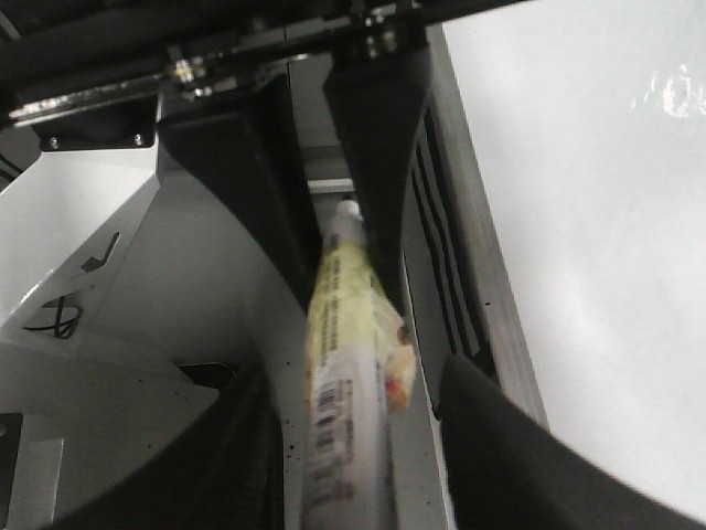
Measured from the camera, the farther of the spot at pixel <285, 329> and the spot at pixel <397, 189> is the spot at pixel <285, 329>.
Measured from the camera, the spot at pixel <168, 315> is 1212 mm away.
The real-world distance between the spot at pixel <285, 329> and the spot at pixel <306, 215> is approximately 1078 mm.
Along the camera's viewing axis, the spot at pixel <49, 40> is 115 mm out.
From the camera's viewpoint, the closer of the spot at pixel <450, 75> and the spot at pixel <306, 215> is the spot at pixel <306, 215>.
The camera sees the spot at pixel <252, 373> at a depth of 108 mm.
